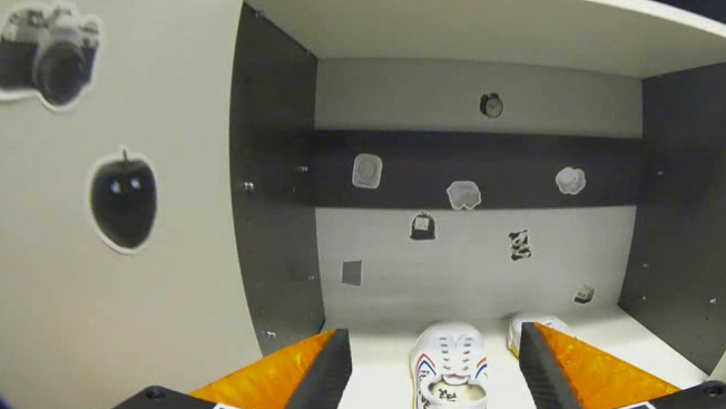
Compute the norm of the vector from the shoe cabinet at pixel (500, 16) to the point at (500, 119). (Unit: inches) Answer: 7.9 inches
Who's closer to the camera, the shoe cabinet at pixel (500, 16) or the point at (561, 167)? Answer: The shoe cabinet at pixel (500, 16)
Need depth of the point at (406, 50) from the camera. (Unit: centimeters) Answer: 38.8 centimeters
